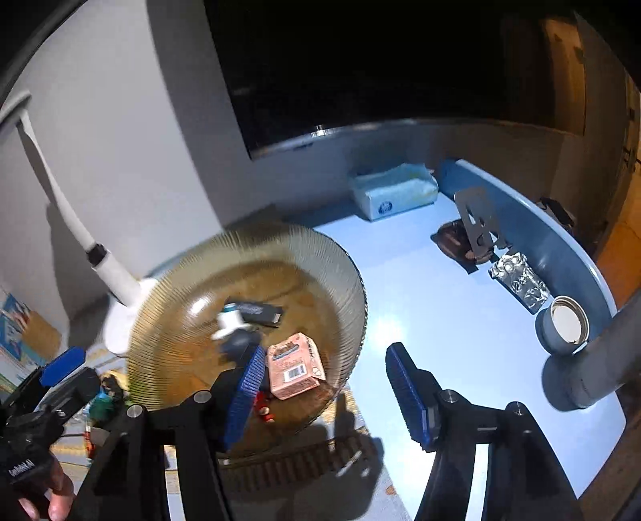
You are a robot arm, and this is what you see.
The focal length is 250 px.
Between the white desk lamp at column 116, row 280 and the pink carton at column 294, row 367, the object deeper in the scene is the white desk lamp.
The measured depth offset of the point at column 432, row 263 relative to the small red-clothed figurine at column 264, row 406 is 0.109m.
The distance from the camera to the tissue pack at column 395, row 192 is 0.375m.
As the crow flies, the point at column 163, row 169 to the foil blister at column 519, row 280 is 0.546m.
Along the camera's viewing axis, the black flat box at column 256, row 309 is 0.291m out.
